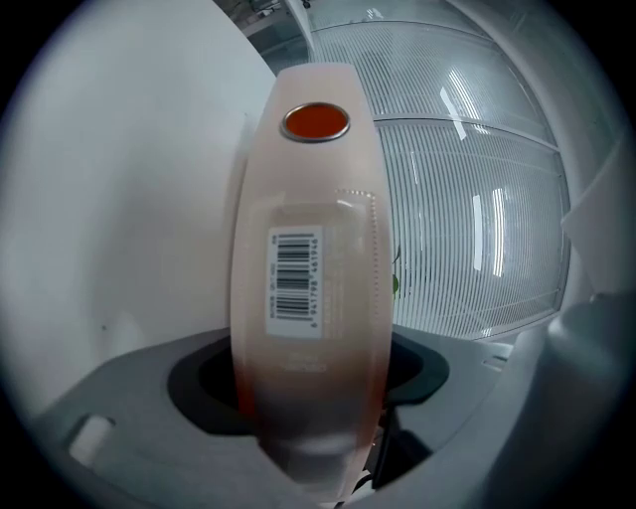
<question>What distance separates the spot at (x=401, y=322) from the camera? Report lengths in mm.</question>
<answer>619</answer>
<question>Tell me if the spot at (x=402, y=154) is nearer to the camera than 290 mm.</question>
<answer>No</answer>
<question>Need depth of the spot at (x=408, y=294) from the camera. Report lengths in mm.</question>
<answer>600</answer>
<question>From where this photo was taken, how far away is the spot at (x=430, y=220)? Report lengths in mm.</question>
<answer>538</answer>
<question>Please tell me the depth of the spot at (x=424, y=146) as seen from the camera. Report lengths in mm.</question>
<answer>490</answer>
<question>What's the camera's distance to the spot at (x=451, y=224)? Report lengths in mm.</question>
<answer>510</answer>
